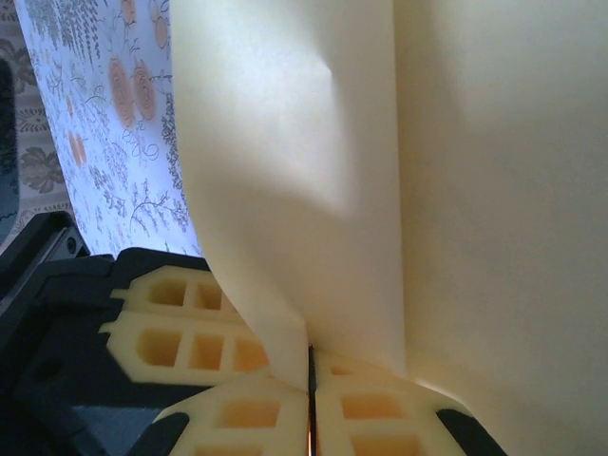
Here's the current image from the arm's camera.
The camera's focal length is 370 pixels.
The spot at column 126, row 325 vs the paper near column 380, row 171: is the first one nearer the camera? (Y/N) N
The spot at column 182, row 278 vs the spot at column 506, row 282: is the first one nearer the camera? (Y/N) N
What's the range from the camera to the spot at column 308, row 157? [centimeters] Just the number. 7.1
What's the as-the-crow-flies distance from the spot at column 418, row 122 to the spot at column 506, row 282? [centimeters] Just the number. 3.6
